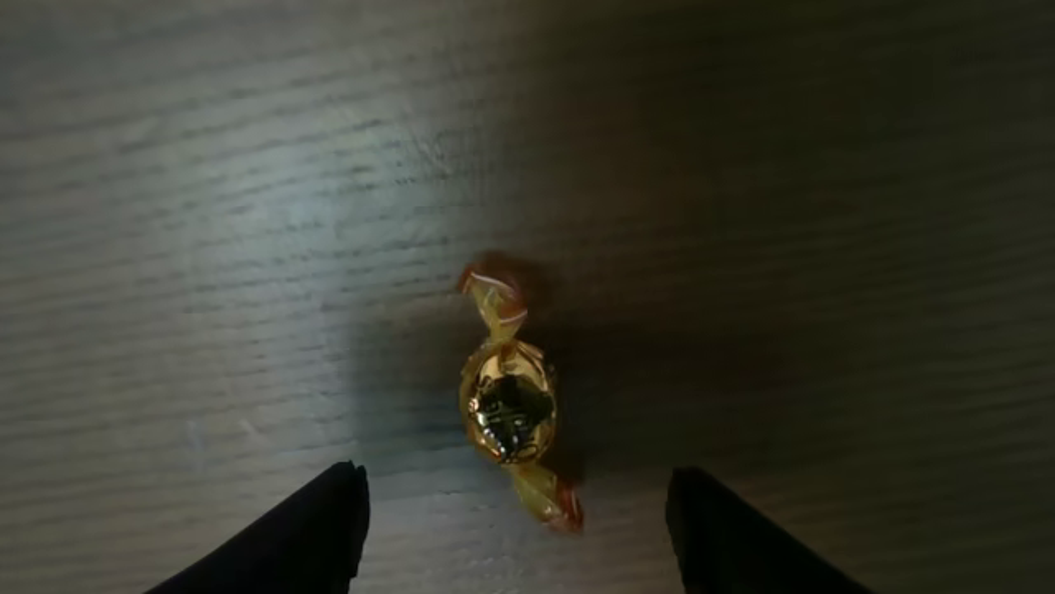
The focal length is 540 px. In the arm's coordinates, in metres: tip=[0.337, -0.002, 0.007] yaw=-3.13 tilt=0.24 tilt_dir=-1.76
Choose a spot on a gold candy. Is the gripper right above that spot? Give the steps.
Gold candy: at (513, 405)
Going straight down, the gripper lands at: (525, 456)
Gap right in the picture ≈ -0.003 m
Gap up in the picture ≈ 0.010 m
Picture right, in the arm's axes = (cos(yaw), sin(yaw)) = (cos(-3.13), sin(-3.13)) = (-1.000, -0.012)
Picture up, in the arm's axes = (-sin(yaw), cos(yaw)) = (0.012, -1.000)
Move = gap right × picture right + gap up × picture up = -0.003 × (-1.000, -0.012) + 0.010 × (0.012, -1.000) = (0.003, -0.010) m
Target = tip + move = (0.337, -0.002) + (0.003, -0.010) = (0.340, -0.012) m
Distance to move = √(0.003² + (-0.010)²) = 0.010 m
Lined up (within 0.02 m)? 0.010 < 0.02, so yes
